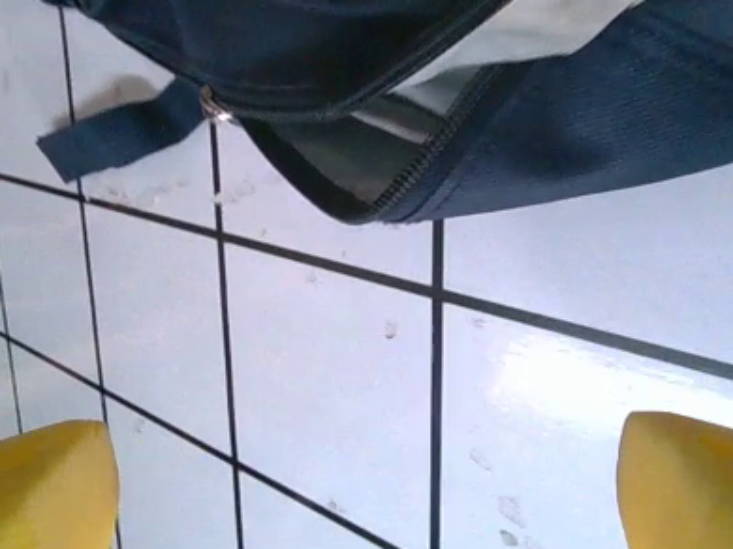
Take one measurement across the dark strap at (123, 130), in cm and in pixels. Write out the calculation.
Physical size ~ 2.2 cm
Edge pixels: (114, 108), (136, 160)
Size in the image = sqrt((136 - 114)**2 + (160 - 108)**2) = 56 px
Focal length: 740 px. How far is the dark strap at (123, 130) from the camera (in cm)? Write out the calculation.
Distance from the camera = focal length * physical size / size in the image = 740 * 2.2 / 56 = 29.1 cm
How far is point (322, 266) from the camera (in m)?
0.255
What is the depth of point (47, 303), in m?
0.393
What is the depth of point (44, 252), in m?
0.385
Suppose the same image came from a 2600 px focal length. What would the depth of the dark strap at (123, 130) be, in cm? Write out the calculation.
Distance from the camera = focal length * physical size / size in the image = 2600 * 2.2 / 56 = 102.1 cm
